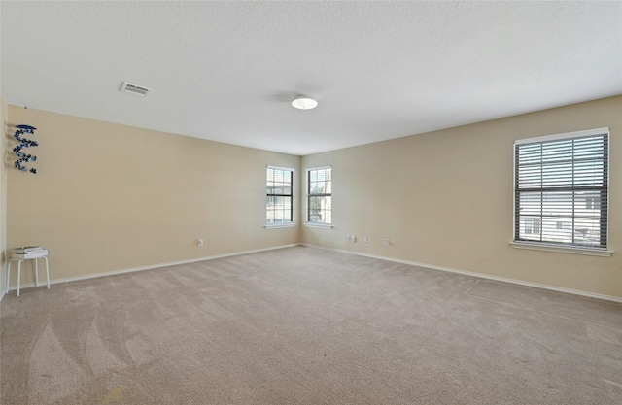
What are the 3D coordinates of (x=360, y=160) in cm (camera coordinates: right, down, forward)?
(110, -93, 595)

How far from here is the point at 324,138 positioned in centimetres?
533

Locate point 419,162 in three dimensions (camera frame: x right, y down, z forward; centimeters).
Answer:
(203, -75, 499)

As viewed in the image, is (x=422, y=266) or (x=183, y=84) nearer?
(x=183, y=84)

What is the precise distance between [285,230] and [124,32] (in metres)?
5.35

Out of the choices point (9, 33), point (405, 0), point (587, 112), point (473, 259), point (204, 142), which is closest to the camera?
point (405, 0)

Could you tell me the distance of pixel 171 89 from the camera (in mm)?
3039

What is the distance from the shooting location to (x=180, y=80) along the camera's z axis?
279 cm

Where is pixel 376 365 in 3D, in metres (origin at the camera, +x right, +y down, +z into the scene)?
(0.48, 1.20, 1.97)

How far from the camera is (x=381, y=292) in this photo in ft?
11.6

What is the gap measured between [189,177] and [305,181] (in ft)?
9.81

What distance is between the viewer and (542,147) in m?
3.74

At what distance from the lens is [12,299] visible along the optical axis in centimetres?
319

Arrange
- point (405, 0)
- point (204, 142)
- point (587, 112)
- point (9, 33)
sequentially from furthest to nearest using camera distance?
point (204, 142) → point (587, 112) → point (9, 33) → point (405, 0)

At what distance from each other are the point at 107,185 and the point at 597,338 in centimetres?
627

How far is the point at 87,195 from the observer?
13.5 ft

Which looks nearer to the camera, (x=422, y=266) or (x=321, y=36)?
(x=321, y=36)

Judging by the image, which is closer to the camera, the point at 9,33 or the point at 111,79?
the point at 9,33

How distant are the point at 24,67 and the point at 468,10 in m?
3.87

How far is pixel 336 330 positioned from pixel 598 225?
11.8 ft

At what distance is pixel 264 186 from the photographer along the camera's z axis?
6.47 m

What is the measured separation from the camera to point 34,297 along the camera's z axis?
3266 millimetres

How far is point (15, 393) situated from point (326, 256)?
4.58 meters
